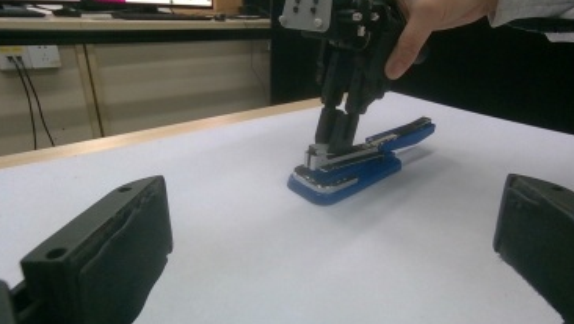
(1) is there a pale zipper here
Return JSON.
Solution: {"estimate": false}
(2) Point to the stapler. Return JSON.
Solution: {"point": [372, 169]}
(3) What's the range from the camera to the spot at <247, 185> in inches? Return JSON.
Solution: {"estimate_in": 13.3}
